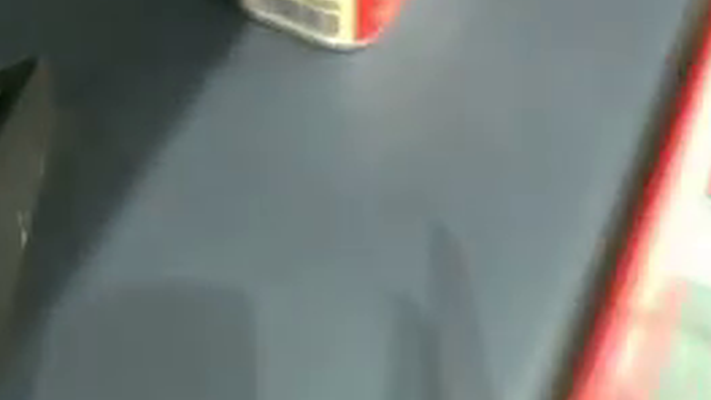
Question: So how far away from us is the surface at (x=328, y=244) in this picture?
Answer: Looks like 0.271 metres.

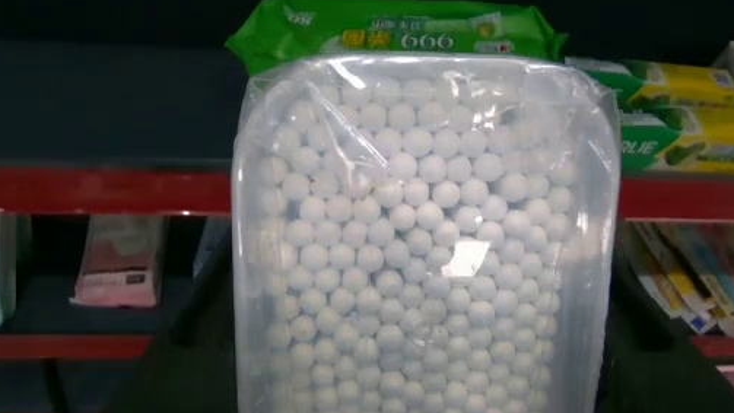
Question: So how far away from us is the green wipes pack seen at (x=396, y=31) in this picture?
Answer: Looks like 0.313 metres.

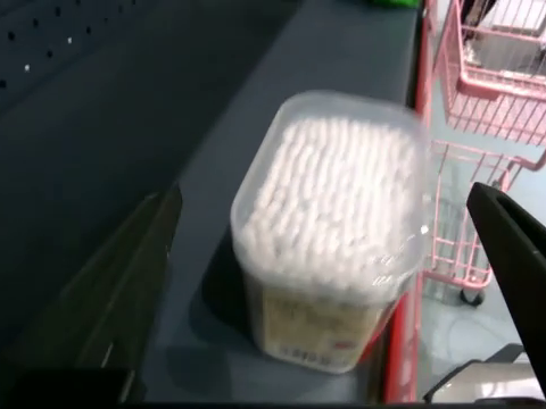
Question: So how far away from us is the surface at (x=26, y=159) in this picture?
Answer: Looks like 0.264 metres.

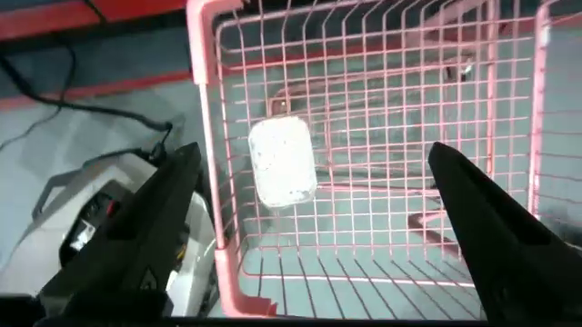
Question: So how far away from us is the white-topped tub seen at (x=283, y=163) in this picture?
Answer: Looks like 0.316 metres.

